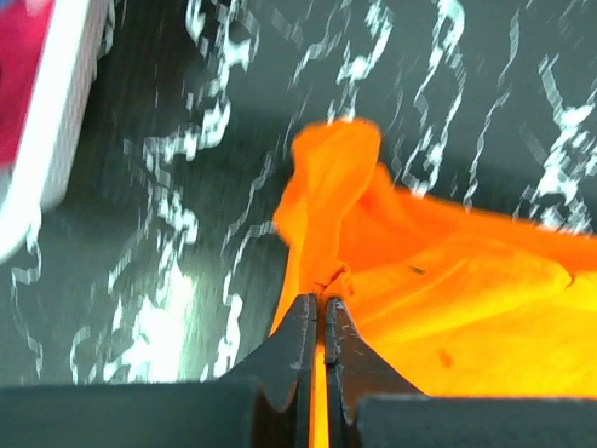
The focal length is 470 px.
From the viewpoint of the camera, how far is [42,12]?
0.259 metres

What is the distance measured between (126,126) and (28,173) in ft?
0.379

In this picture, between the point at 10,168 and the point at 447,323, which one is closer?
the point at 447,323

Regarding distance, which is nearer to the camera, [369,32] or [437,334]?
[437,334]

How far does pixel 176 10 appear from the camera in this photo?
0.334 metres

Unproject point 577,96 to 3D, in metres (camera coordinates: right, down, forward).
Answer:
(0.204, -0.094, 0.337)

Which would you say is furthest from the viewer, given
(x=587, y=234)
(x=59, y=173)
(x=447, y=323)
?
(x=587, y=234)

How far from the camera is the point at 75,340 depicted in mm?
319

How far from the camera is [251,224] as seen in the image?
1.072 feet

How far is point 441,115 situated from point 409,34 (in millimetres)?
61

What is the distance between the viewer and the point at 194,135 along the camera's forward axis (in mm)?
329

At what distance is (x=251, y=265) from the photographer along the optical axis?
32.5 cm

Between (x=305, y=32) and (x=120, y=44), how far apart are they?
0.411ft

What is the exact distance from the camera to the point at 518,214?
0.331 meters

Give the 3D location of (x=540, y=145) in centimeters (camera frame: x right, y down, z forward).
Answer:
(17.6, -5.7, 33.5)

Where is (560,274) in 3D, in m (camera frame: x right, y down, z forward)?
(0.165, 0.032, 0.286)

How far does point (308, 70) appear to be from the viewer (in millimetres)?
334

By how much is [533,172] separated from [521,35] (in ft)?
0.327

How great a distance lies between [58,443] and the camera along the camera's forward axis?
31 millimetres

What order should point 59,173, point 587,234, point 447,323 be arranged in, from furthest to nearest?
point 587,234 > point 59,173 > point 447,323

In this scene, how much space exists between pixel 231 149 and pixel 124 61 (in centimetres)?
9.3

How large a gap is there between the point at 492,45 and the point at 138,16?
247mm

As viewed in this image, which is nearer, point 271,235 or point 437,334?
point 437,334
